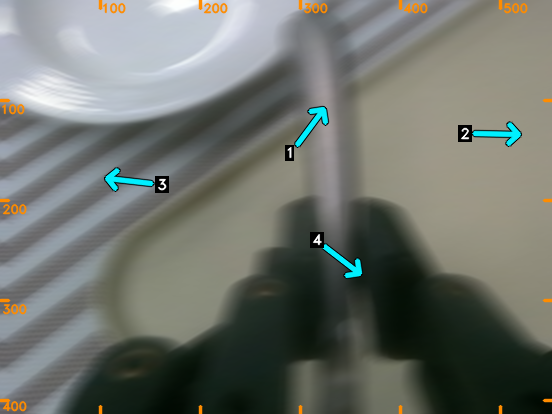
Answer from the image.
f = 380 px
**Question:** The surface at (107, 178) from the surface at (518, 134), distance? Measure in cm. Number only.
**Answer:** 22.4

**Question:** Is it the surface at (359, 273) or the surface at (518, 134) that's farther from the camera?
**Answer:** surface at (518, 134)

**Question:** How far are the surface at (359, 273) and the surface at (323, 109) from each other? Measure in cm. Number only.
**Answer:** 4.3

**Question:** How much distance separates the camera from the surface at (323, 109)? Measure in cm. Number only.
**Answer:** 9.8

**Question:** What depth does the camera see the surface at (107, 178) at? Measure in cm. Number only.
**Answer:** 20.6

